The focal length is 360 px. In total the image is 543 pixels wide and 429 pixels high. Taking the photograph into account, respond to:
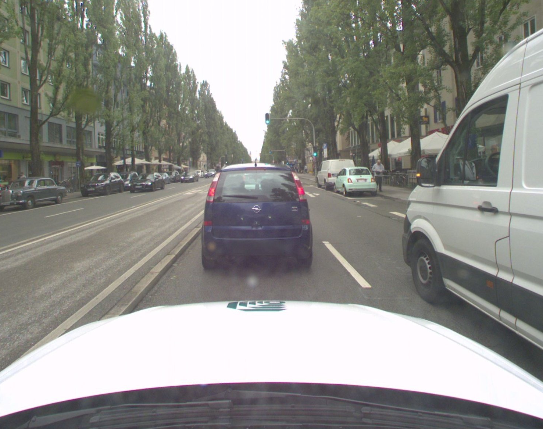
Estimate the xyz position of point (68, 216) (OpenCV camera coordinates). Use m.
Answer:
(-7.43, 0.05, 12.75)

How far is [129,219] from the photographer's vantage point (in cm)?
1006

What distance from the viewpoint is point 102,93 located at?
31.5m

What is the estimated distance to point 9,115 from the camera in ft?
99.9

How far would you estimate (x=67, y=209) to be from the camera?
51.8ft

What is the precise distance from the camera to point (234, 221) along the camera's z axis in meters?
5.10

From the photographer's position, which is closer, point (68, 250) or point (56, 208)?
point (68, 250)

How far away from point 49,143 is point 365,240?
1396 inches

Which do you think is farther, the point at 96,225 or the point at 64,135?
the point at 64,135

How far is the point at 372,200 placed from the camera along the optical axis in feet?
52.0

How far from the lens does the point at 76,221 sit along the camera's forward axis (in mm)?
11114

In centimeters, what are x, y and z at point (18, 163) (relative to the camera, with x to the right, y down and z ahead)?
(-2346, -468, 3139)

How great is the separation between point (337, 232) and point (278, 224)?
354 centimetres

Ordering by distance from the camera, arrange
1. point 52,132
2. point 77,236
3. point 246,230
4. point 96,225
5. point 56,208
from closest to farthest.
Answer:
point 246,230 → point 77,236 → point 96,225 → point 56,208 → point 52,132

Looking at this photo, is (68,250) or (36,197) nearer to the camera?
(68,250)

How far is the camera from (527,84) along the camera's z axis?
2571 mm

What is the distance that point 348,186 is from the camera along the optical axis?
17963 millimetres

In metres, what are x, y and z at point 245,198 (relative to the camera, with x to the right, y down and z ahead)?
(-0.39, -0.24, 5.15)

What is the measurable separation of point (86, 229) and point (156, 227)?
1.77 meters

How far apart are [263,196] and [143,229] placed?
14.3ft

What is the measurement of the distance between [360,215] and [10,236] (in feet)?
31.5

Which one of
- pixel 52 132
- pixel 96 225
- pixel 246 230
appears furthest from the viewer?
pixel 52 132

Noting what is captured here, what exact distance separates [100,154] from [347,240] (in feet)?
158
